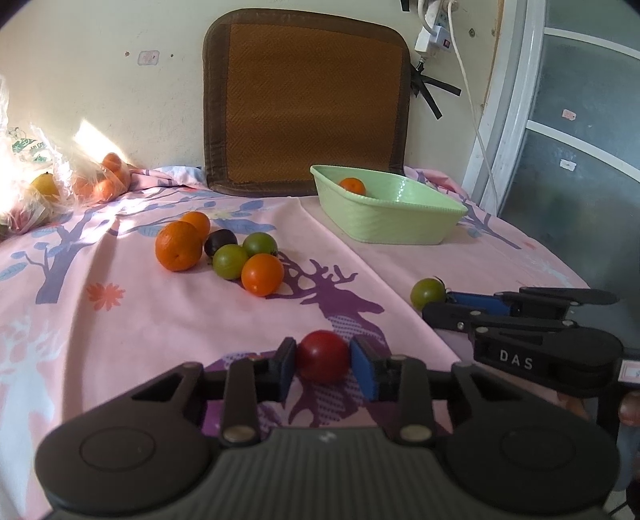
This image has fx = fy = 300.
[INFO] point <289, 297> camera depth: 21.9 cm
[INFO] dist the round red tomato at pixel <322, 356> to point <511, 68>: 82.5 cm
[INFO] straight-line distance point <545, 170> to point <114, 254>: 78.8 cm
[INFO] range to the round red tomato at pixel <322, 356>: 14.1 cm
[INFO] point <545, 170> z distance from camera: 52.0 cm
[INFO] point <261, 117> → point <289, 297> length: 35.9 cm
